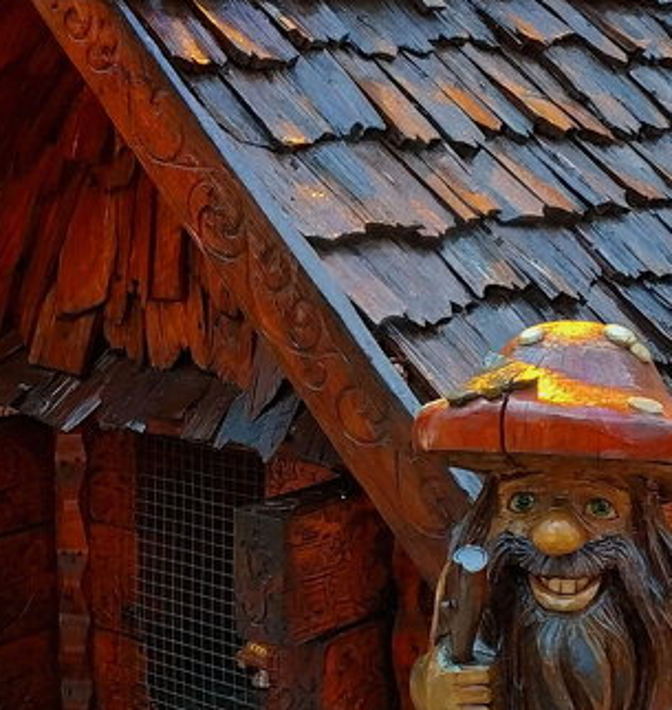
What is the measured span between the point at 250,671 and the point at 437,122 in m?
1.70

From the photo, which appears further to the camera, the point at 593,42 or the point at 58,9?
the point at 593,42

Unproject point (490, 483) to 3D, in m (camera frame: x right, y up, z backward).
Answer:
(0.24, -0.20, -2.48)

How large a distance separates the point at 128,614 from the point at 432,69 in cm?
187

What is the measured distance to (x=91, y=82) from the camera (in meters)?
3.17

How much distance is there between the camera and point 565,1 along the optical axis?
4.44 m

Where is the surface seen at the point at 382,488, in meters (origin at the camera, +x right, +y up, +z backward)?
(0.08, -0.23, -2.78)

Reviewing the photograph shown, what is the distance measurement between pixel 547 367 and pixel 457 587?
1.20 ft

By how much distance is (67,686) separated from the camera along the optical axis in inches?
186

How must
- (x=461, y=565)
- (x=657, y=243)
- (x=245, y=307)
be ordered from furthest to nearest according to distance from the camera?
(x=657, y=243), (x=245, y=307), (x=461, y=565)

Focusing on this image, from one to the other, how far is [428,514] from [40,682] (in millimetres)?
2311

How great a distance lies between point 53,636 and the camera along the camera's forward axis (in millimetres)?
4721

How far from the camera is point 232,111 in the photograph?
121 inches

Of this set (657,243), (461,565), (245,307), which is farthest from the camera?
(657,243)

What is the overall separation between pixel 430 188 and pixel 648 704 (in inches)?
50.7

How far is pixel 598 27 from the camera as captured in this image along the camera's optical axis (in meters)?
4.43

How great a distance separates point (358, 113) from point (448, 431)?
1201 mm

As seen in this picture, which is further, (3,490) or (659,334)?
(3,490)

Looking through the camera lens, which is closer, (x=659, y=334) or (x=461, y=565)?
(x=461, y=565)

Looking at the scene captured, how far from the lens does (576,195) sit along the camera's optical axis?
143 inches

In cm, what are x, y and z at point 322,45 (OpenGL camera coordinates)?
(-3, 66, -347)

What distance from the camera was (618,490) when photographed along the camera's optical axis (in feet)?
7.88

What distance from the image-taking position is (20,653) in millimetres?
4614
